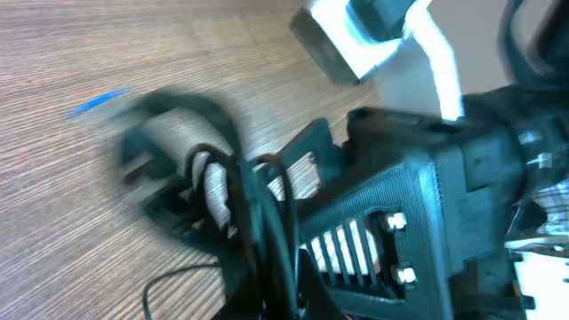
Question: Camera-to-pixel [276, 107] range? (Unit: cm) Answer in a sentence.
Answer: Pixel [276, 107] sits 41.8cm from the camera.

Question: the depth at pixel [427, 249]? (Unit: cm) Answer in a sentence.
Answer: Pixel [427, 249] has a depth from the camera of 9.3cm.

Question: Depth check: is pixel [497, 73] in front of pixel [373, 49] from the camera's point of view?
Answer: no

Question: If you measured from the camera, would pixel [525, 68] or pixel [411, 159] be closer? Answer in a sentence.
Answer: Measured from the camera, the closer of pixel [525, 68] and pixel [411, 159] is pixel [411, 159].

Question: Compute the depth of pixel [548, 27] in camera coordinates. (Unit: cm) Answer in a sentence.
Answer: From the lens, pixel [548, 27] is about 12.0cm away.

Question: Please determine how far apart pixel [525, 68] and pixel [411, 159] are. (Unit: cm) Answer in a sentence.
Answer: The segment joining pixel [525, 68] and pixel [411, 159] has a length of 9.7cm.

